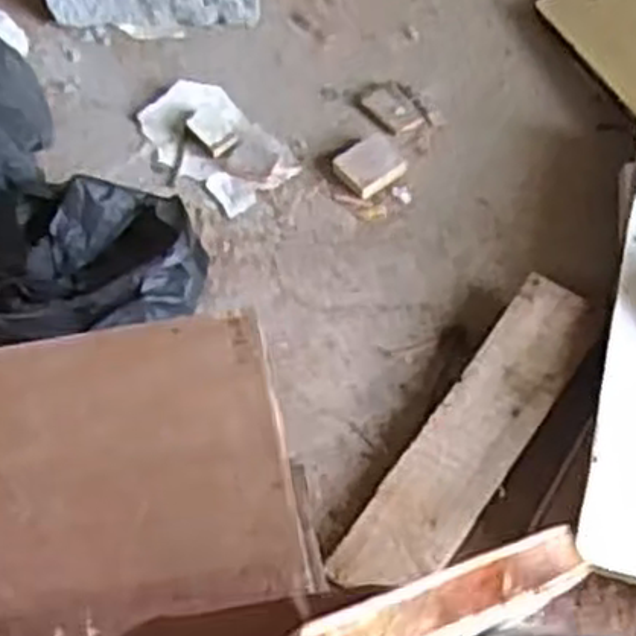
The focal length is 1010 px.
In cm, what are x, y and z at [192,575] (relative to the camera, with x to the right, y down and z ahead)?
(-6.6, 13.5, 52.2)

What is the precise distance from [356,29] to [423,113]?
0.120 metres

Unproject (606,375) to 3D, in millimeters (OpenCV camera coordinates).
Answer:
(209, 42, 751)

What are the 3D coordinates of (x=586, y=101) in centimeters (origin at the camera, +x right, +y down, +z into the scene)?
(23.7, -19.1, 93.3)

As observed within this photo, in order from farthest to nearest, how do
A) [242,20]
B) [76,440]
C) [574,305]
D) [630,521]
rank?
[242,20] > [574,305] > [630,521] > [76,440]

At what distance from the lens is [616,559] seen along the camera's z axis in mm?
693

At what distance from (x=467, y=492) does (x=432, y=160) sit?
322 mm

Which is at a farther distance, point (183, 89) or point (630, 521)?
point (183, 89)

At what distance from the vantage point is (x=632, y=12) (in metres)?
0.969

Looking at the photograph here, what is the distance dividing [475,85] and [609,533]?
0.446 meters

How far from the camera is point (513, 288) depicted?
0.843 meters

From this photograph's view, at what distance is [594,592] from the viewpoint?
28.59 inches

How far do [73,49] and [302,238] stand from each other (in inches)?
12.34

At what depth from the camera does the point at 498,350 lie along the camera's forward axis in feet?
2.606

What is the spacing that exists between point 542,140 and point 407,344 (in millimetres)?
232

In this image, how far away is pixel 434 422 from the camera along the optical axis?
0.775m

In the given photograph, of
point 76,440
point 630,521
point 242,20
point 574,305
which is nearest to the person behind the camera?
point 76,440

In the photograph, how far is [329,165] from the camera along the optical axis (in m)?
0.917

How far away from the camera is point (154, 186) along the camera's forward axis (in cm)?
91.0

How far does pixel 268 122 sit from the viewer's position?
94.0cm

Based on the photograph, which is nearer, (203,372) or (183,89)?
(203,372)

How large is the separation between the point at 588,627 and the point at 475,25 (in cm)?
57.1

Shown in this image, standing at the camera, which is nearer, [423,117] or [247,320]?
[247,320]
